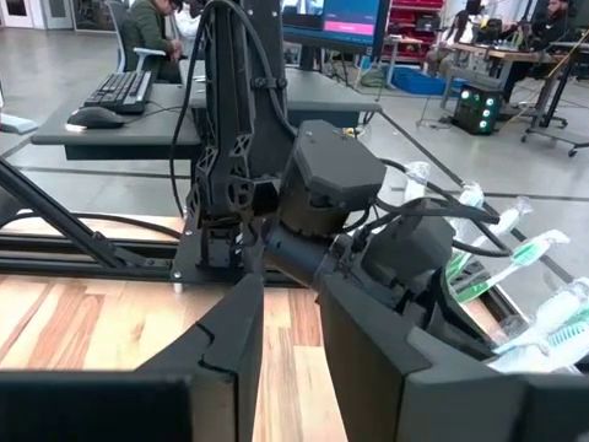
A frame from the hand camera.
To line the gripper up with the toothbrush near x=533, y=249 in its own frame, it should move 24.4 cm right and 9.5 cm down.
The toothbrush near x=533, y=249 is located 35.2 cm from the end effector's fingertips.
